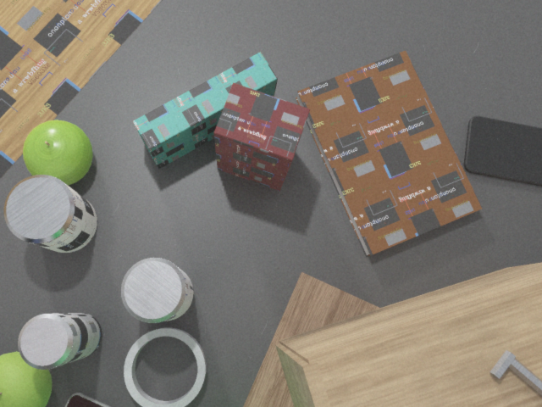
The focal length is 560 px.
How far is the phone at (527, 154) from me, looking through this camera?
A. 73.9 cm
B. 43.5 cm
A. 73.9 cm
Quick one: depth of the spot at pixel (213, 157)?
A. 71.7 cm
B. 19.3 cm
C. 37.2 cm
A. 71.7 cm
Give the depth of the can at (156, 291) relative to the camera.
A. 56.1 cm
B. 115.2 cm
A. 56.1 cm
